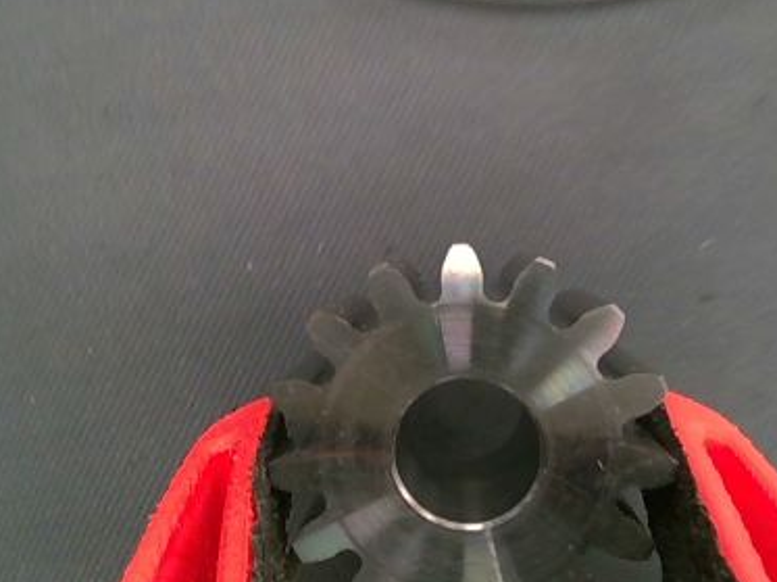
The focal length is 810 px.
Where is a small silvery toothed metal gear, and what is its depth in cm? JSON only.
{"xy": [448, 495], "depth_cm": 8.4}
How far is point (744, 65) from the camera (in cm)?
11.9
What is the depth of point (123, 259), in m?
0.128
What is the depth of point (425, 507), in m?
0.081
